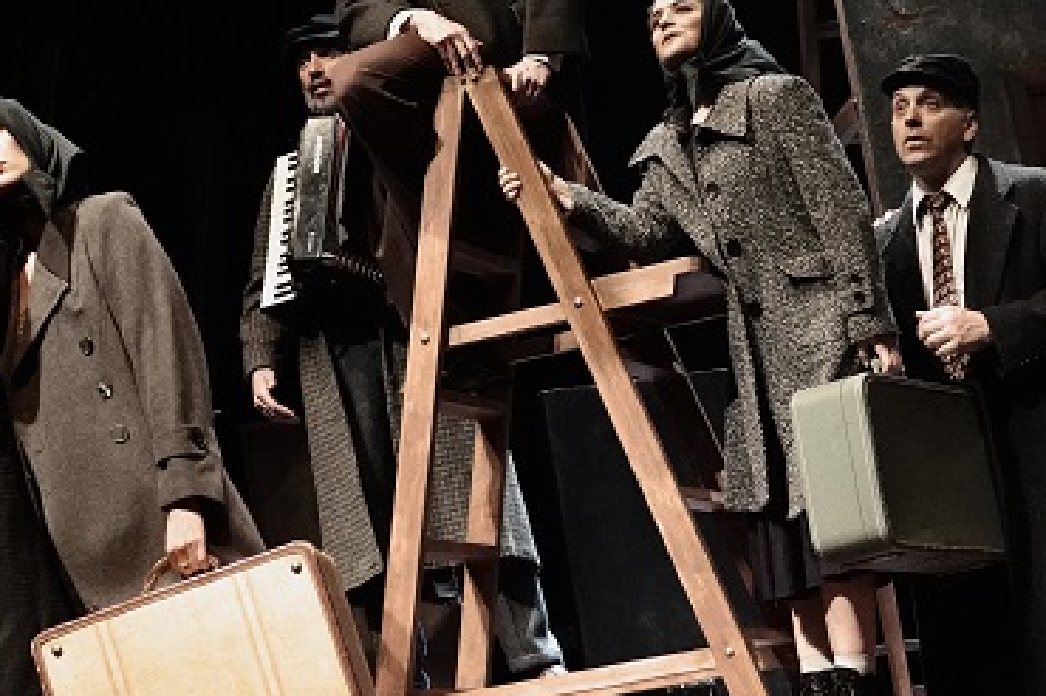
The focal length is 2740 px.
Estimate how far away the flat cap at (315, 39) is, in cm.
668.2
